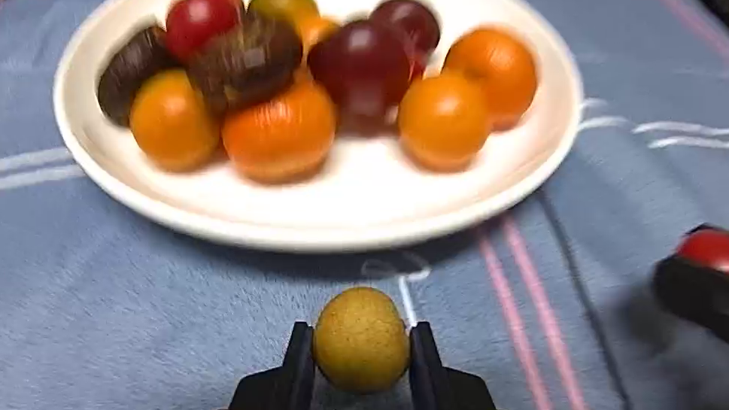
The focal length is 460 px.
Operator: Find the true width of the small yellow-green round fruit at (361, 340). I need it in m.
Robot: 0.024 m
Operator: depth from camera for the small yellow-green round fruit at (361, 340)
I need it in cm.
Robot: 10.7 cm
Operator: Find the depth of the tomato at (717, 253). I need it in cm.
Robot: 11.0 cm
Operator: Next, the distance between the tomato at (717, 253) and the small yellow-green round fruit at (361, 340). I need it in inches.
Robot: 4.3 in
